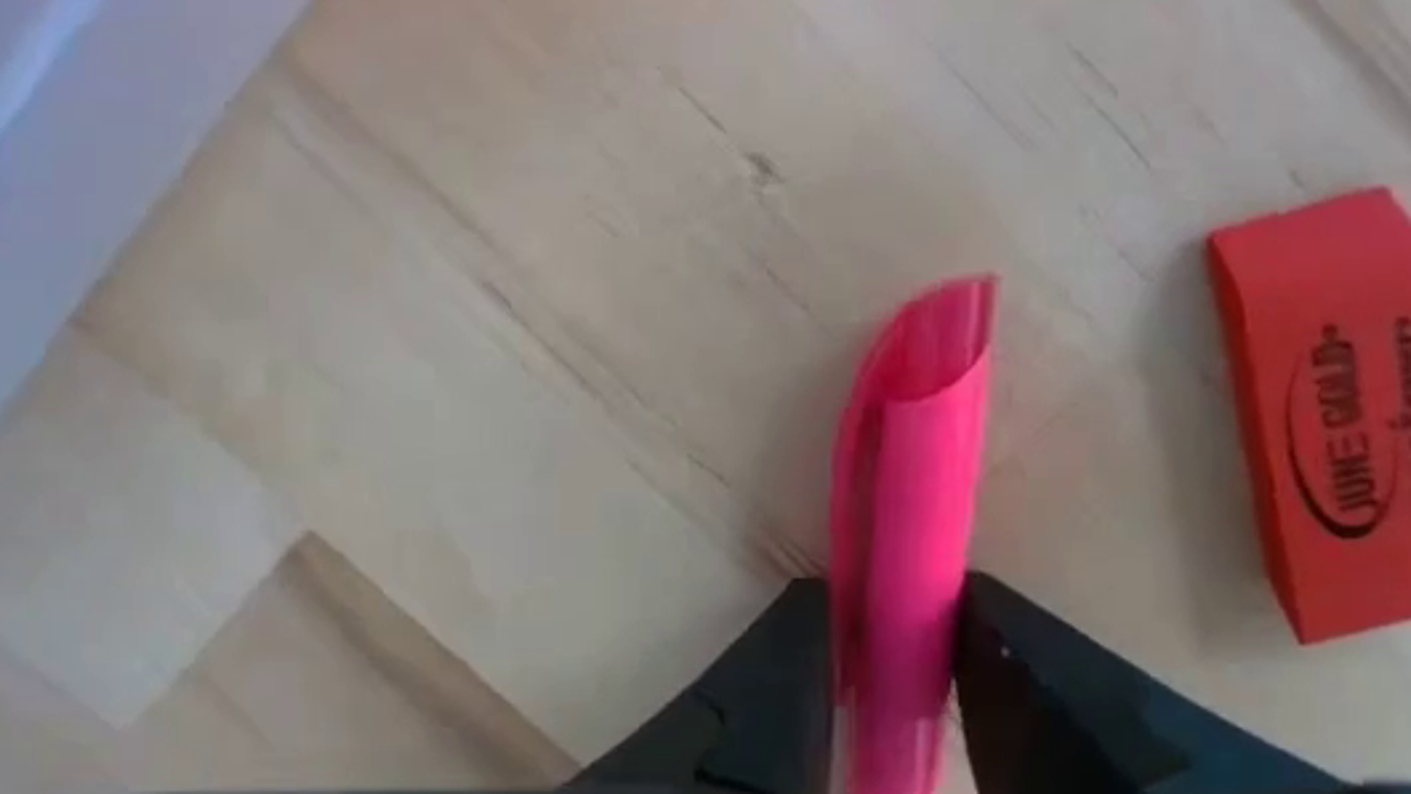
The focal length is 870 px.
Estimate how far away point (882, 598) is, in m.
0.087
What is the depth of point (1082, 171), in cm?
8.5
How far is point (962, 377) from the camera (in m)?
0.082
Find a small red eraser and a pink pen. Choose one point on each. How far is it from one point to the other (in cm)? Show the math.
Small red eraser: pixel (1321, 270), depth ~ 8.1 cm
Pink pen: pixel (906, 456), depth ~ 8.3 cm
Difference in the image plane ~ 4.3 cm
Depth difference = 8.3 - 8.1 = 0.2 cm
Straight-line distance = sqrt(difference in the image plane**2 + depth difference**2) = sqrt(4.3**2 + 0.2**2) = 4.3 cm
